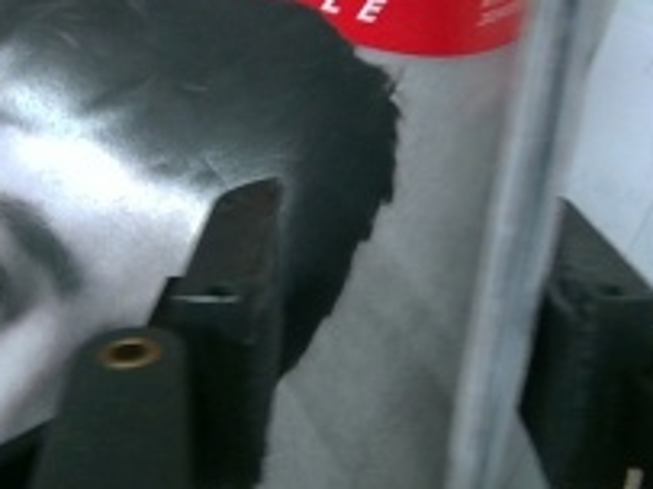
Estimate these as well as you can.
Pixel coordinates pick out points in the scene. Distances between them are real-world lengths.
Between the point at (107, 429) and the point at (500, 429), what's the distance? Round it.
The distance is about 5 centimetres.
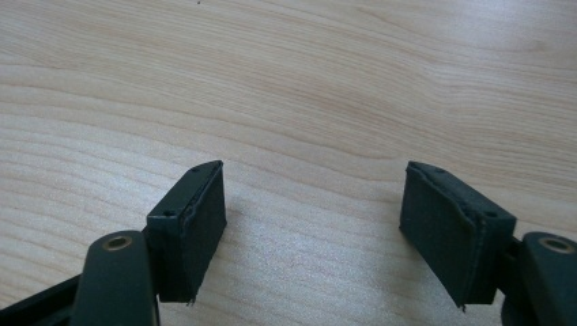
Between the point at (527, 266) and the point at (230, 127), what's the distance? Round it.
The distance is about 11 centimetres.
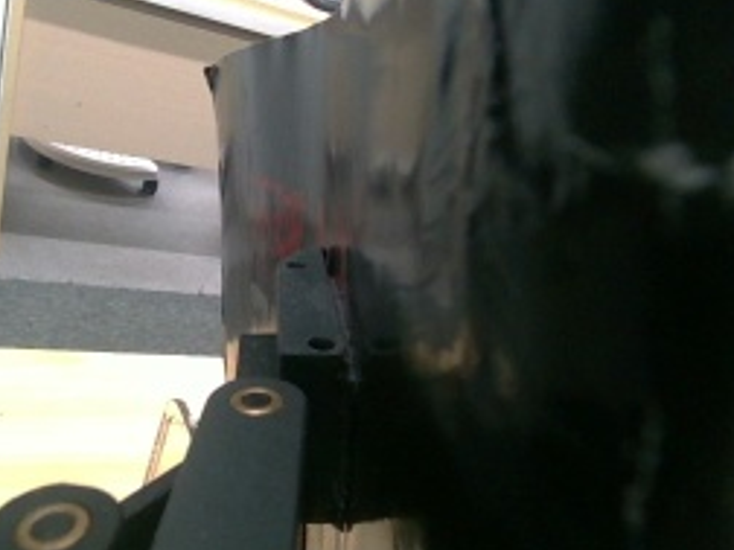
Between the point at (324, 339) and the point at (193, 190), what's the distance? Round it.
The distance is about 216 centimetres.
